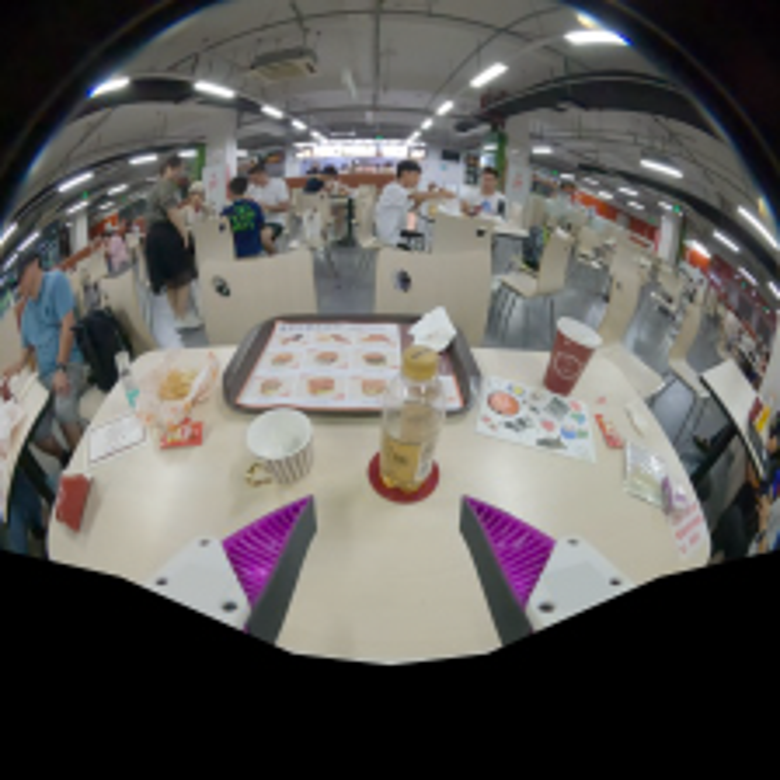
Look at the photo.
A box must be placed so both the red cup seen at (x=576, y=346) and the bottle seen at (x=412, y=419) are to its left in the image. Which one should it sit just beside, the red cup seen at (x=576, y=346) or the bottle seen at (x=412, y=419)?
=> The red cup.
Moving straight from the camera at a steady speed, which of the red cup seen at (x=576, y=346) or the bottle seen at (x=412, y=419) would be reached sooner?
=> The bottle.
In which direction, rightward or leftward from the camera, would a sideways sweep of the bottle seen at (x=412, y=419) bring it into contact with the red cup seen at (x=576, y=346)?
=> Rightward.
